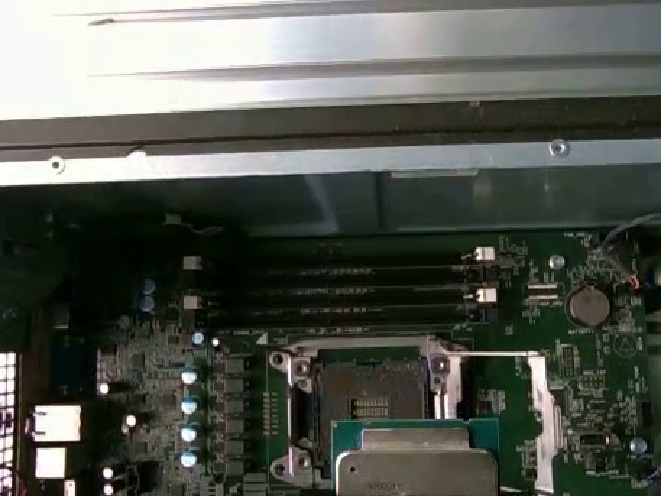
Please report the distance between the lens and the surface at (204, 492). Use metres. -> Around 0.293m
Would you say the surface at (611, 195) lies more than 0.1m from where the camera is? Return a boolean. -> True
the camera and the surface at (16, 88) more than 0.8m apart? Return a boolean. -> False
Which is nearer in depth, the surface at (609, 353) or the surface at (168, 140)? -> The surface at (168, 140)
